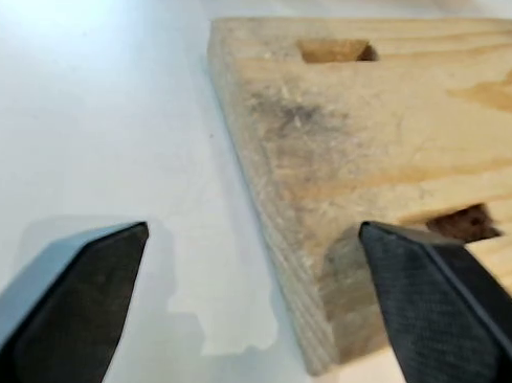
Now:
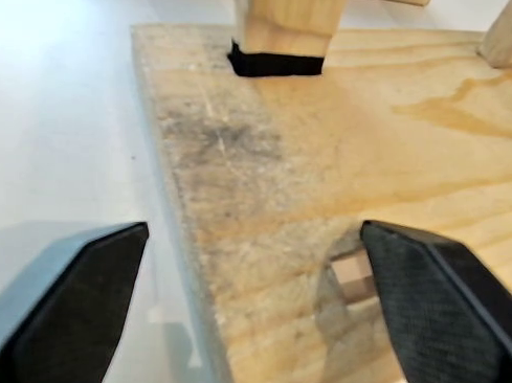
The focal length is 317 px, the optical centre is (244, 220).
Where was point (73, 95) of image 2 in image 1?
[156, 84]
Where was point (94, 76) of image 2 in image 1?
[172, 68]
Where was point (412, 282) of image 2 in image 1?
on the gripper
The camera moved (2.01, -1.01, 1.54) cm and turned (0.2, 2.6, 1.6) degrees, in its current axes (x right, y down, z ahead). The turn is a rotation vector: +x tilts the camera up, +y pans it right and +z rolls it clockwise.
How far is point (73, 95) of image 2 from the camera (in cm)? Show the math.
In image 1: (156, 84)
Lens distortion: small
Corrected for the turn = (156, 84) rotated by (-0.2, -2.6, -1.6) degrees = (137, 86)
Parallax in x = 137 − 73 = 64 px
Pixels from centre = 137 − 244 = -107 px
Depth = (focal length × move right − pixels from centre × move ahead) / parallax = (317 × 2.01 − (-107) × 1.54) / 64 = (637.17 − (-164.78)) / 64 = 801.95 / 64 = 12.5 cm
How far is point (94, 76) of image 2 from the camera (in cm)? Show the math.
In image 1: (172, 68)
Lens distortion: small
Corrected for the turn = (172, 68) rotated by (-0.2, -2.6, -1.6) degrees = (153, 70)
Parallax in x = 153 − 94 = 59 px
Pixels from centre = 153 − 244 = -91 px
Depth = (focal length × move right − pixels from centre × move ahead) / parallax = (317 × 2.01 − (-91) × 1.54) / 59 = (637.17 − (-140.14)) / 59 = 777.31 / 59 = 13.2 cm
